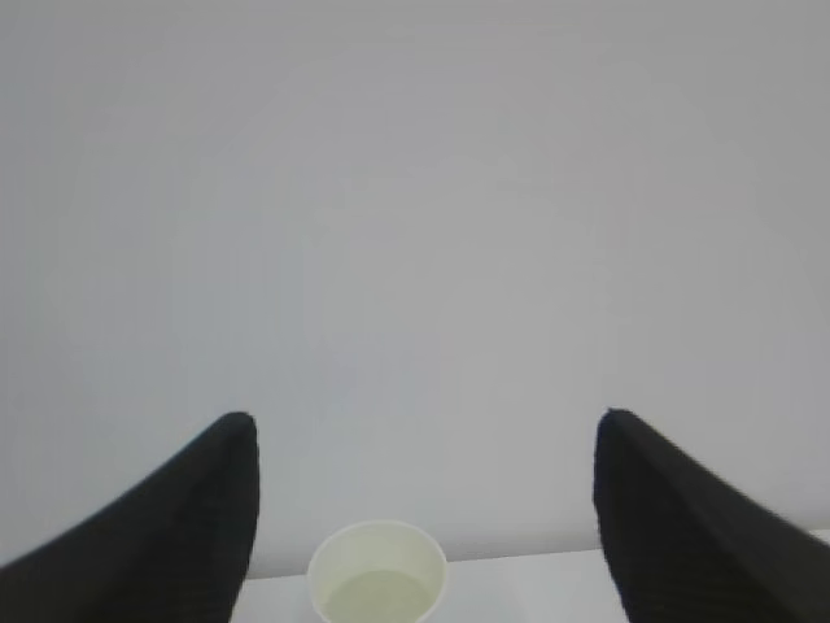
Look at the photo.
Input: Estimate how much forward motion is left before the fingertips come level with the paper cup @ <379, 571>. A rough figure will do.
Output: 24 cm
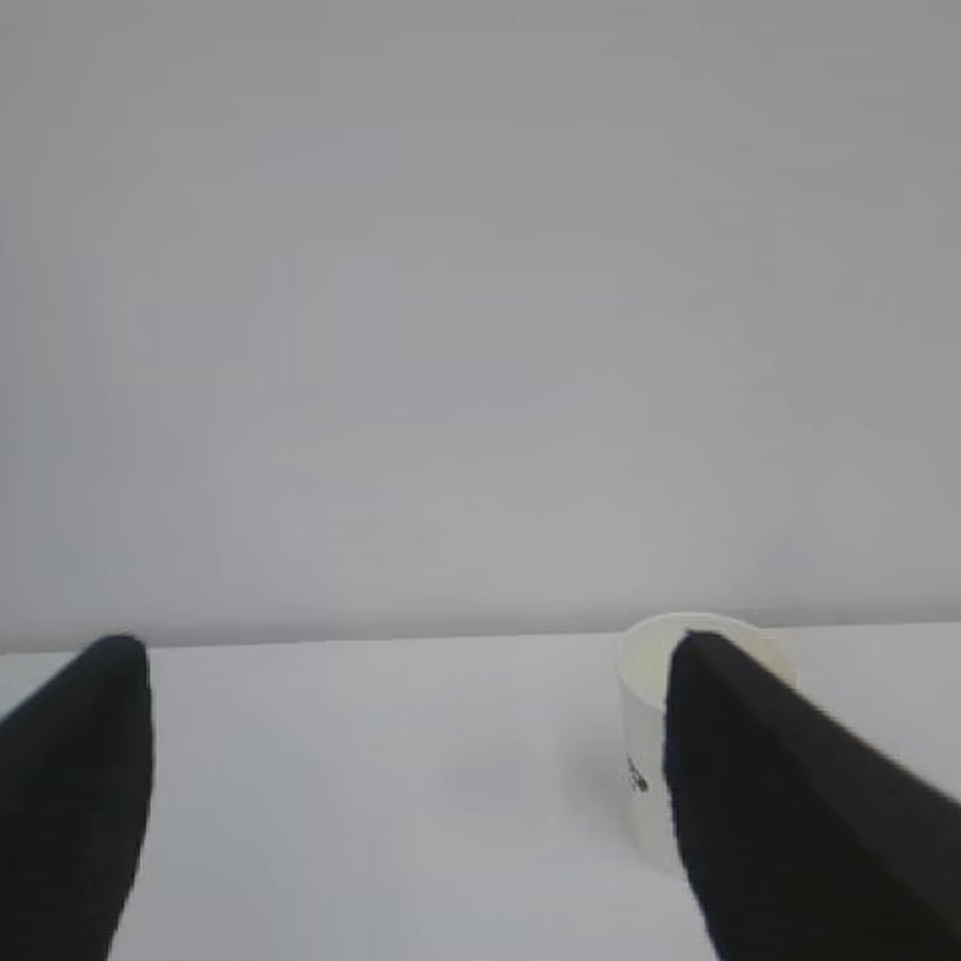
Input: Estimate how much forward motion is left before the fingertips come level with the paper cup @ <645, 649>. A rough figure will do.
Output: 33 cm
